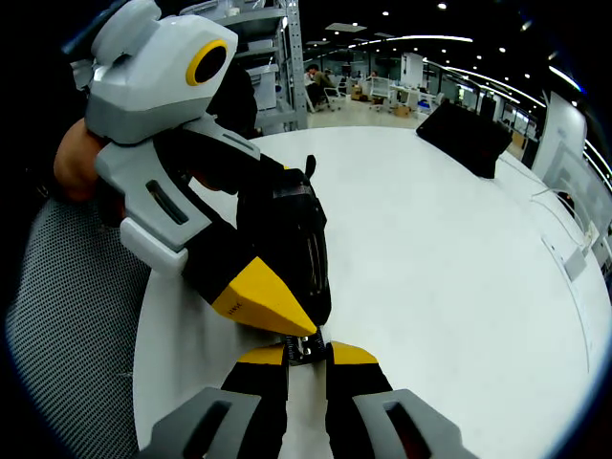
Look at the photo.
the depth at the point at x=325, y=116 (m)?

Around 3.143 meters.

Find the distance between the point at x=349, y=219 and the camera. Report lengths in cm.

About 21.7 centimeters.

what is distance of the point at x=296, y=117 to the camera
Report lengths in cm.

I'd say 101.0 centimeters.

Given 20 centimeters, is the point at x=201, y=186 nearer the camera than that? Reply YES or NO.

NO.

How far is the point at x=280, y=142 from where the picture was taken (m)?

I'd estimate 0.416 meters.

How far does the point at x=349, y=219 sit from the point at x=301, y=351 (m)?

That's roughly 0.147 meters.

